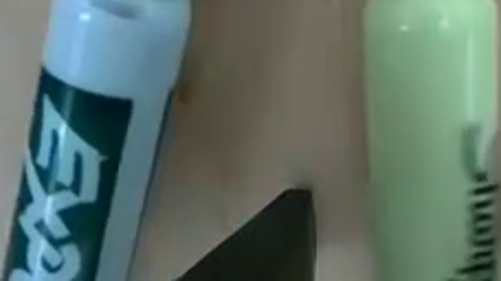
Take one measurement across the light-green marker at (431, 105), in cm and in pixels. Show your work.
Actual size ≈ 1.6 cm
Endpoints: (368, 105), (495, 105)
Apparent size = 495 - 368 = 127 px
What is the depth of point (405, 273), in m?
0.096
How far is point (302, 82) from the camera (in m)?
0.101
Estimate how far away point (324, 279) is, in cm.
11.2
